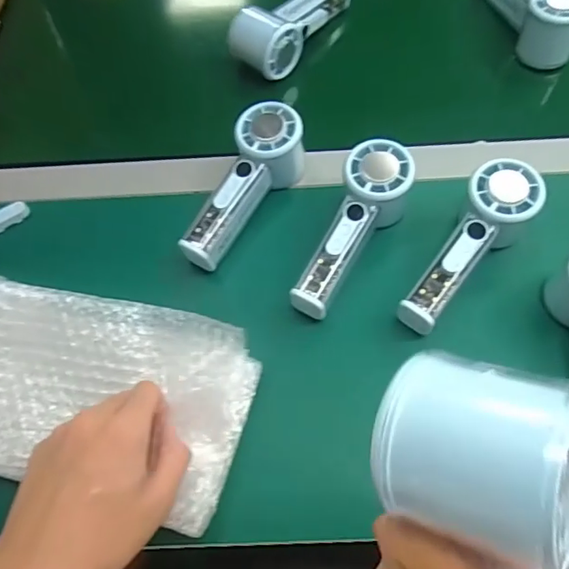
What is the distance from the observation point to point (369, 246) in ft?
1.474

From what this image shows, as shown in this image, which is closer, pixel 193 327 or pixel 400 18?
pixel 193 327

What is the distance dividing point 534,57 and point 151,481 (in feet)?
1.762

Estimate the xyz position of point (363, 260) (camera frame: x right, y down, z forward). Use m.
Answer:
(0.067, -0.021, 0.445)

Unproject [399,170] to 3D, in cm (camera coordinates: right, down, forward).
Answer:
(9.3, -9.3, 42.0)

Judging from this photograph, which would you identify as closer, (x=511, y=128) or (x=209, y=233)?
(x=209, y=233)

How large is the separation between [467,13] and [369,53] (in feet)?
0.384

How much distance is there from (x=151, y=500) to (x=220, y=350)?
102 mm

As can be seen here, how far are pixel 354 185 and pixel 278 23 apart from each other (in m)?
0.210

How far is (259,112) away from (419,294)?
20.9cm

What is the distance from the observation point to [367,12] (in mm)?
595

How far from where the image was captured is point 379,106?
1.979ft

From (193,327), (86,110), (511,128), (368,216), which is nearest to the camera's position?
(193,327)

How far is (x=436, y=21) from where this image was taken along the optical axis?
1.926 ft

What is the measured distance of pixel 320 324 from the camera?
0.434 meters

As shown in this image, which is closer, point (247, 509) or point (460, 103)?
point (247, 509)

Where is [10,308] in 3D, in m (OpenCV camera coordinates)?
(-0.194, 0.017, 0.375)

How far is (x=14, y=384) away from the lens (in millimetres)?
373

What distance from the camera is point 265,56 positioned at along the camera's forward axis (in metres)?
0.512

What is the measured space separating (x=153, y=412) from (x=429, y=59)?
493mm

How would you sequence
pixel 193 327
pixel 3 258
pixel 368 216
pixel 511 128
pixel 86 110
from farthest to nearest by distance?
1. pixel 86 110
2. pixel 511 128
3. pixel 3 258
4. pixel 368 216
5. pixel 193 327

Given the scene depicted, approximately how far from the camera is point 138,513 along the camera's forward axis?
0.305m

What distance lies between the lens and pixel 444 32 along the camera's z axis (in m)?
0.586
